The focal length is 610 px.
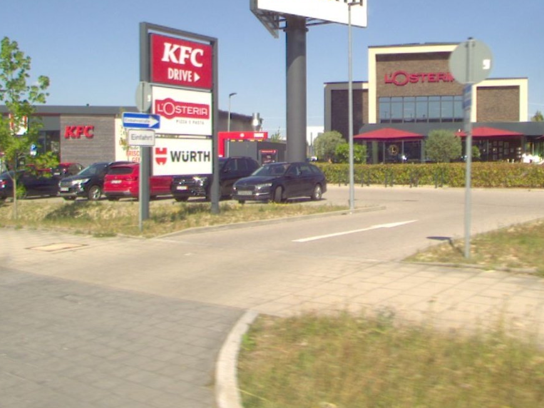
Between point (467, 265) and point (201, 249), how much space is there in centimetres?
443

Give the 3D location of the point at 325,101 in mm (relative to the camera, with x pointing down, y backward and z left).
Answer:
(-7646, -47135, -4150)

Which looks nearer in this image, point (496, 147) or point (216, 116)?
point (216, 116)

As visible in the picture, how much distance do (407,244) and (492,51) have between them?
3.49 meters

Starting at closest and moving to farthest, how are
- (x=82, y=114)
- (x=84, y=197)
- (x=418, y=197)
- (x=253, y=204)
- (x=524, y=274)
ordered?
(x=524, y=274)
(x=253, y=204)
(x=418, y=197)
(x=84, y=197)
(x=82, y=114)

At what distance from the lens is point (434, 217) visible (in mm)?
15431

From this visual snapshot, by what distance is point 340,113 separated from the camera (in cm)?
4713

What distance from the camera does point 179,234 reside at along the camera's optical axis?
39.7 ft

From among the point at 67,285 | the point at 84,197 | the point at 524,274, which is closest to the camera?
the point at 524,274

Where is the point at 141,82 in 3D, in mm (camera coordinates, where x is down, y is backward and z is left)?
(-2680, -14220, 2987)

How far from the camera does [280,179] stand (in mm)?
21638

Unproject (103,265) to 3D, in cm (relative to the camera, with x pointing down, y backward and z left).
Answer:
(84, -912, 242)

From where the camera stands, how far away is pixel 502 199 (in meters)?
22.8

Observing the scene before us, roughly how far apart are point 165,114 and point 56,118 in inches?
1818

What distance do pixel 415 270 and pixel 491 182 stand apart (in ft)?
72.0

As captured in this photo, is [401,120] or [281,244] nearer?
[281,244]

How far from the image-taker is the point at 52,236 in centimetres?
1261

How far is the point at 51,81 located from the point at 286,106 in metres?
17.1

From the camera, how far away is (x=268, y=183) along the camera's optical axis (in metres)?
21.4

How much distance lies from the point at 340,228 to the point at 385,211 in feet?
15.9

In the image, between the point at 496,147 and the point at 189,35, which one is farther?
the point at 496,147

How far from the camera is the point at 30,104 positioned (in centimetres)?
2144

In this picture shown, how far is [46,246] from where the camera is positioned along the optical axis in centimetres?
1120
